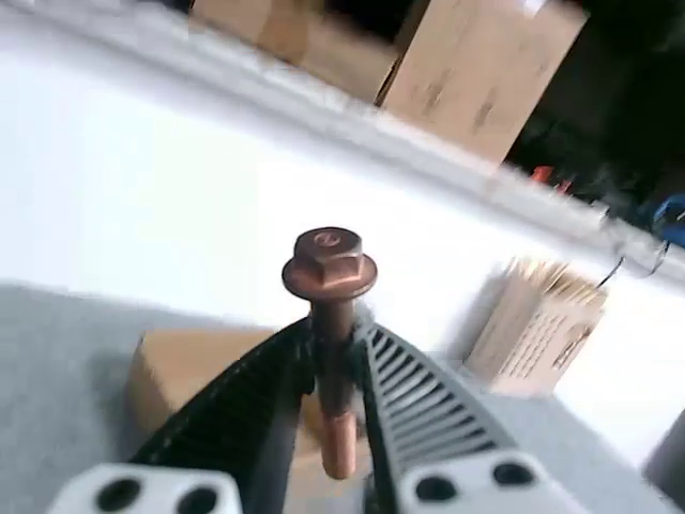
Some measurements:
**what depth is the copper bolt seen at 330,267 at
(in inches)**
The camera is 4.2 inches from the copper bolt seen at 330,267.

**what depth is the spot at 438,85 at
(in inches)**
The camera is 20.5 inches from the spot at 438,85.

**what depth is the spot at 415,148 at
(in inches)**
The camera is 20.5 inches from the spot at 415,148.

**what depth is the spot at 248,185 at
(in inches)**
The camera is 19.2 inches from the spot at 248,185.

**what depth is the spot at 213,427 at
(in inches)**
The camera is 3.6 inches from the spot at 213,427.

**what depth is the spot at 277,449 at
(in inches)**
The camera is 3.7 inches from the spot at 277,449.

